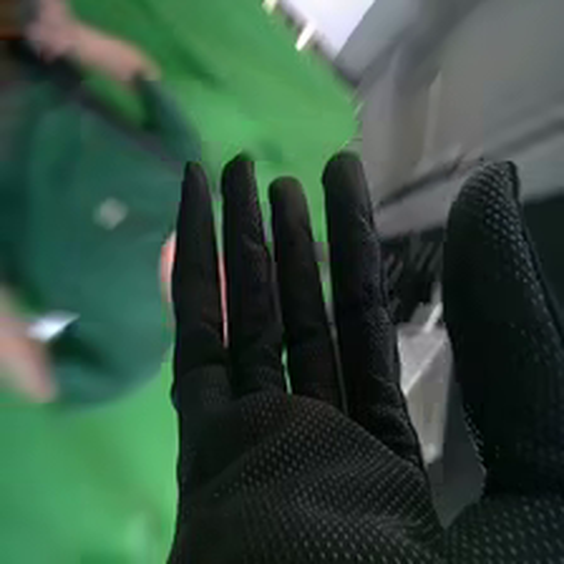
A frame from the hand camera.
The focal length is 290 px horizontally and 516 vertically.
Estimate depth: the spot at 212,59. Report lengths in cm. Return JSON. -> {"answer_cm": 127.9}
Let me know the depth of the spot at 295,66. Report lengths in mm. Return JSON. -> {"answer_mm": 1454}
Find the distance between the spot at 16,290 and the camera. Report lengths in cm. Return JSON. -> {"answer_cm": 63.9}
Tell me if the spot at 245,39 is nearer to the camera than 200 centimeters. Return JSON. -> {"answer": true}
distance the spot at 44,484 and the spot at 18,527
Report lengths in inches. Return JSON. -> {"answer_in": 3.7}
